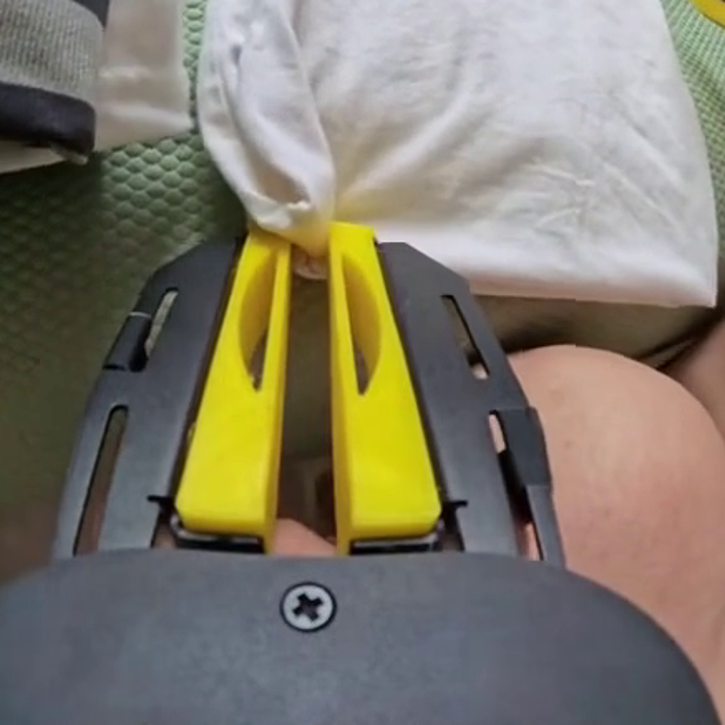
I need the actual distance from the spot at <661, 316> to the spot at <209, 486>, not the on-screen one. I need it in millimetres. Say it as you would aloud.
Two hundred fifty-nine millimetres.
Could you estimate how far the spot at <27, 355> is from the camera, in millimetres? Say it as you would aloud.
One hundred forty-nine millimetres.
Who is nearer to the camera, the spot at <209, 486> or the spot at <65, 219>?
The spot at <209, 486>.
